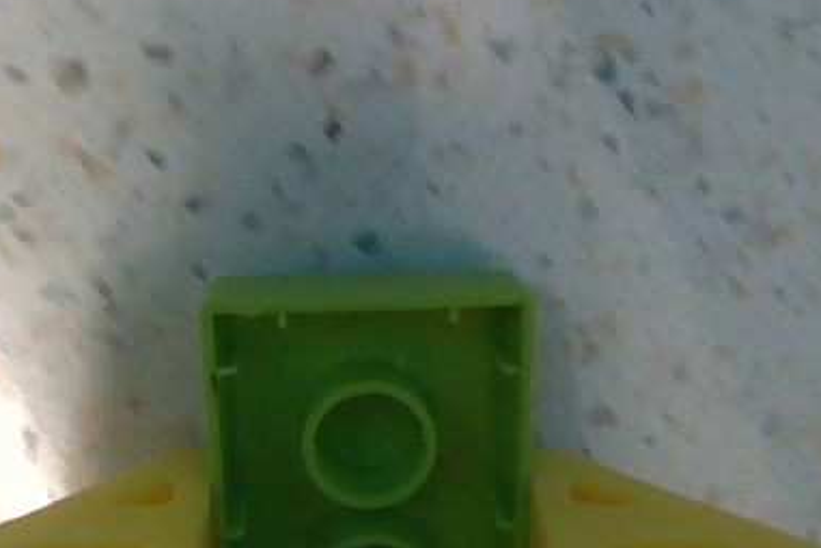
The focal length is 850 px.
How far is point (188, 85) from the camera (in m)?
0.089
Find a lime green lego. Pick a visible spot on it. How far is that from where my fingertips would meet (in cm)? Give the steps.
Where the fingertips would meet: at (373, 495), depth ~ 9.3 cm
Lime green lego: at (369, 400), depth ~ 8.3 cm
Ahead = object depth - fingertip depth = 8.3 - 9.3 = -1.0 cm
Right of the fingertips ~ -0.1 cm
Down from the fingertips ~ -1.3 cm
Total distance = sqrt(ahead**2 + right**2 + down**2) = sqrt((-1.0)**2 + (-0.1)**2 + (-1.3)**2) = 1.6 cm
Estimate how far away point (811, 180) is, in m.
0.097
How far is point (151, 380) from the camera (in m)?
0.093
